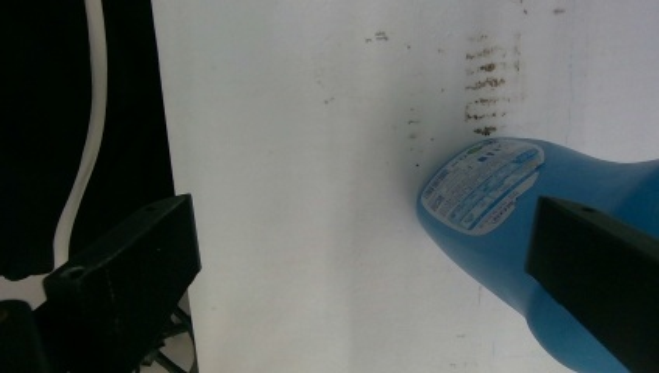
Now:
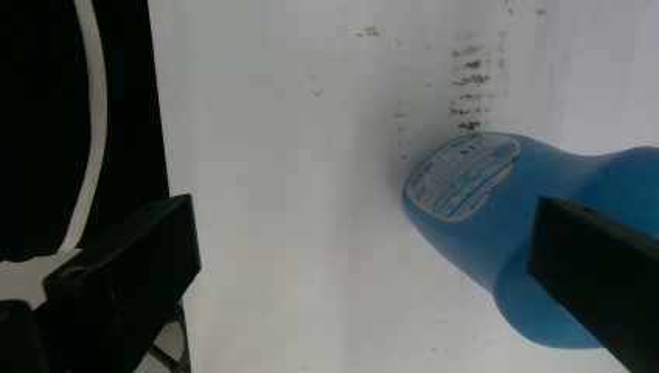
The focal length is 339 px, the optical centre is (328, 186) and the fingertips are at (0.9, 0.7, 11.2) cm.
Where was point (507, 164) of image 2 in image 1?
[532, 172]
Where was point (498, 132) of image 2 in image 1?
[516, 138]
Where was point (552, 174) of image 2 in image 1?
[585, 184]
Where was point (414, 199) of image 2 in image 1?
[430, 209]
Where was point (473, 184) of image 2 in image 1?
[494, 194]
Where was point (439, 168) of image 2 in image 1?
[455, 176]
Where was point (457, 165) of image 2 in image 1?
[475, 173]
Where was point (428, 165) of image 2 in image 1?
[443, 173]
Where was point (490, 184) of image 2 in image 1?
[514, 194]
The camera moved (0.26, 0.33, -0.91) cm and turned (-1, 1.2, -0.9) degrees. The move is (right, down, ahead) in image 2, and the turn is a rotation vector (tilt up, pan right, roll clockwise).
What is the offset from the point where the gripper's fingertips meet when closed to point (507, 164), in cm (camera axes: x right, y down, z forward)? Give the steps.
In image 1: (532, 172)
Lens distortion: small
Corrected for the turn = (532, 172) rotated by (1, -1.2, 0.9) degrees = (523, 169)
Parallax in x = 523 - 507 = 16 px
Pixels from centre = 523 - 328 = 195 px
Depth = (focal length · move right - pixels from centre · move ahead) / parallax = (339 · 0.26 - 195 · (-0.91)) / 16 = (88.14 - (-177.45)) / 16 = 265.59 / 16 = 16.6 cm
Right of the camera = (x - centre x) · depth / focal length = (507 - 328) · 16.6 / 339 = 8.8 cm
Down from the camera = (y - centre y) · depth / focal length = (164 - 186) · 16.6 / 339 = -1.1 cm
From the fingertips = (right, down, depth) - fingertips = (8.8, -1.1, 16.6) - (0.9, 0.7, 11.2) = (7.9, -1.8, 5.4) cm
Between the fingers? no
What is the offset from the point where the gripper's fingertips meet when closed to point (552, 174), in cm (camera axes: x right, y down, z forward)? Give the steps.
In image 1: (585, 184)
Lens distortion: small
Corrected for the turn = (585, 184) rotated by (1, -1.2, 0.9) degrees = (574, 182)
Parallax in x = 574 - 552 = 22 px
Pixels from centre = 574 - 328 = 246 px
Depth = (focal length · move right - pixels from centre · move ahead) / parallax = (339 · 0.26 - 246 · (-0.91)) / 22 = (88.14 - (-223.86)) / 22 = 312 / 22 = 14.2 cm
Right of the camera = (x - centre x) · depth / focal length = (552 - 328) · 14.2 / 339 = 9.4 cm
Down from the camera = (y - centre y) · depth / focal length = (174 - 186) · 14.2 / 339 = -0.5 cm
From the fingertips = (right, down, depth) - fingertips = (9.4, -0.5, 14.2) - (0.9, 0.7, 11.2) = (8.5, -1.2, 3.0) cm
Between the fingers? no
